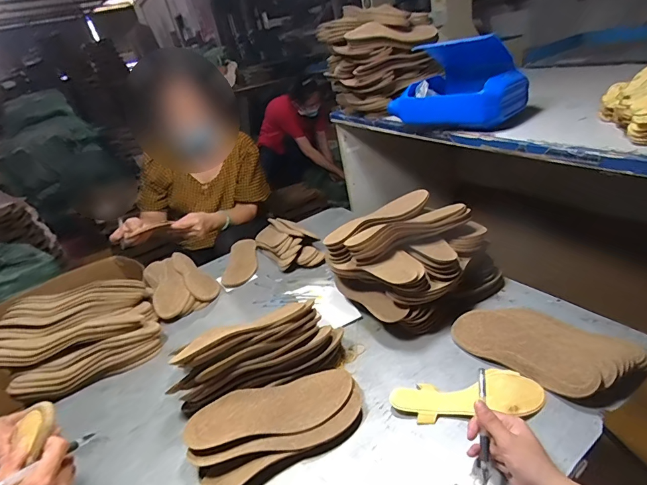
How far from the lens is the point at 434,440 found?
1.836 feet

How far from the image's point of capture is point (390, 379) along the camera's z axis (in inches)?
26.61

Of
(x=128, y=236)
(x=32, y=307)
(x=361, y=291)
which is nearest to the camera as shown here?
(x=361, y=291)

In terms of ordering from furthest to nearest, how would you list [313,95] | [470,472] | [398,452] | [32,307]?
[313,95]
[32,307]
[398,452]
[470,472]

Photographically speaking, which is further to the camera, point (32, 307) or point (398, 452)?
point (32, 307)

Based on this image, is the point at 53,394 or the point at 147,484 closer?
the point at 147,484

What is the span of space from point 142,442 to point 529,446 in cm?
60.3

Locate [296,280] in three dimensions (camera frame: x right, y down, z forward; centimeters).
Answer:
(-6.5, 9.9, 104.2)

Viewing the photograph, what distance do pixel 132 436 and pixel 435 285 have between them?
0.591 m

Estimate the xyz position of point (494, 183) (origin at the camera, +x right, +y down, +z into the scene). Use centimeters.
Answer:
(68.3, -23.7, 151.8)

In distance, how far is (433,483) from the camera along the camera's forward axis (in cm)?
50.9

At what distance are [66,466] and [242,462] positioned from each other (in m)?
0.210

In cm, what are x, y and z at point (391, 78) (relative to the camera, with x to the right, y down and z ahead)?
(19.0, -45.0, 107.1)

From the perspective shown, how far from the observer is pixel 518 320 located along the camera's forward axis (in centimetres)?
65.6

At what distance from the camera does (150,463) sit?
2.131 ft

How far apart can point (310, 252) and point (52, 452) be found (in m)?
0.684

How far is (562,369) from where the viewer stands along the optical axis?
22.12 inches

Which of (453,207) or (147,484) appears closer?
(147,484)

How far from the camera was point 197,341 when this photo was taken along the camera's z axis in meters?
0.697

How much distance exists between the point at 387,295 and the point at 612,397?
384 millimetres

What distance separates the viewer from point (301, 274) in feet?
3.483

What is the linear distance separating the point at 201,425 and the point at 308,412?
16.1 centimetres

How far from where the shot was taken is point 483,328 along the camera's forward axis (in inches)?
26.75
